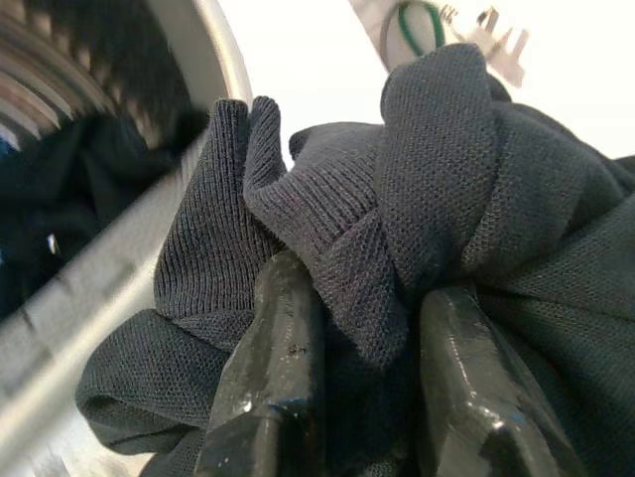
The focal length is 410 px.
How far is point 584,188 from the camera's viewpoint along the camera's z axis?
8.4cm

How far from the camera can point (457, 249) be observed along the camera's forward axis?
0.08 metres

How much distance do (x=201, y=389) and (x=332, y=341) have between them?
34mm

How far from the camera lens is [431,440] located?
0.07 m

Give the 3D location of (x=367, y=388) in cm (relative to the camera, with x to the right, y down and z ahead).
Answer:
(0.9, 2.8, 7.3)

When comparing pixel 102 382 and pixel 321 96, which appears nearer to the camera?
pixel 102 382

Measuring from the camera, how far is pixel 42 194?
252 mm

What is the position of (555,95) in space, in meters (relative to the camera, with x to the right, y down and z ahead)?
(0.201, -0.119, 0.343)

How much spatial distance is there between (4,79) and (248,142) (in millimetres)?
514

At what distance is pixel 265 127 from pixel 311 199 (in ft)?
0.09

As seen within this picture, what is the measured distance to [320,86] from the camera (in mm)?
294

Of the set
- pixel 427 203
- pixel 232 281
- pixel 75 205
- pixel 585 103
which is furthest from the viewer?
pixel 585 103

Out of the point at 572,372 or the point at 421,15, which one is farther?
the point at 421,15

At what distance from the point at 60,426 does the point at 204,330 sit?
0.13 m

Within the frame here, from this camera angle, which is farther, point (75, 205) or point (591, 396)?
point (75, 205)

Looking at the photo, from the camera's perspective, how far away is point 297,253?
8.1 cm

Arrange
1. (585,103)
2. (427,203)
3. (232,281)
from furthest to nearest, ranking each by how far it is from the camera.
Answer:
(585,103) > (232,281) > (427,203)

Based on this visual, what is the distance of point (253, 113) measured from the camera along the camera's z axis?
10.0 cm

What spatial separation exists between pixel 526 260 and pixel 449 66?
4.3 centimetres

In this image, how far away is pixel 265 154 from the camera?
0.307ft

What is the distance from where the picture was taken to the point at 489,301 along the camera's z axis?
0.09 m

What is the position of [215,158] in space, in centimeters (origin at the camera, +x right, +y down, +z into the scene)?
(-2.5, -1.8, 9.7)

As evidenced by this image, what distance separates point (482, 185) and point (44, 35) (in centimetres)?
51.3
